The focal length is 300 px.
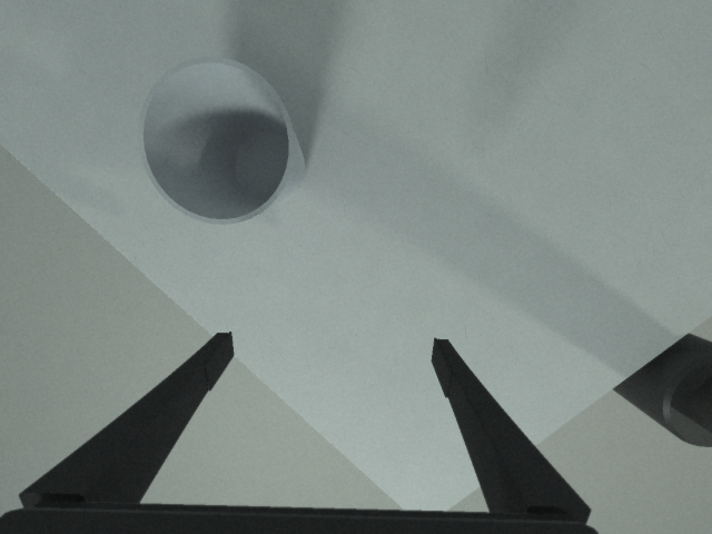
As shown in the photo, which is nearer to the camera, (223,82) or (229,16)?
(223,82)

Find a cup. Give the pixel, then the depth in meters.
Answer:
(218, 141), 0.225 meters

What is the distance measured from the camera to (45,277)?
40.17 inches

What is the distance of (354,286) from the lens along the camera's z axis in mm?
272

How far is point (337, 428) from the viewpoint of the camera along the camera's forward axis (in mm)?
299

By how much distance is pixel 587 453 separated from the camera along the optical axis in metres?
1.058

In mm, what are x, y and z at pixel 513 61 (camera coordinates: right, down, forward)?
(121, -158, 234)

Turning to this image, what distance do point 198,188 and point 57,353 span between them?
4.391ft

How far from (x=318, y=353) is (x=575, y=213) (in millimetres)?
254

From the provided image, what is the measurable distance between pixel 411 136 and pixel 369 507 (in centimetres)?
134.7

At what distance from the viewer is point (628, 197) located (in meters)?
0.248

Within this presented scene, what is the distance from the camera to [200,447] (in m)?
1.119

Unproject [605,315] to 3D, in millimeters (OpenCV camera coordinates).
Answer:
(220, 43, 267)

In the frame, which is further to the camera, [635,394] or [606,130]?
[635,394]

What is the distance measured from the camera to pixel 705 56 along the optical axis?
0.747 ft

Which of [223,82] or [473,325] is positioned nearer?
[223,82]

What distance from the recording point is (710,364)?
0.251 meters

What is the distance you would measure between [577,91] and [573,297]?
0.167m
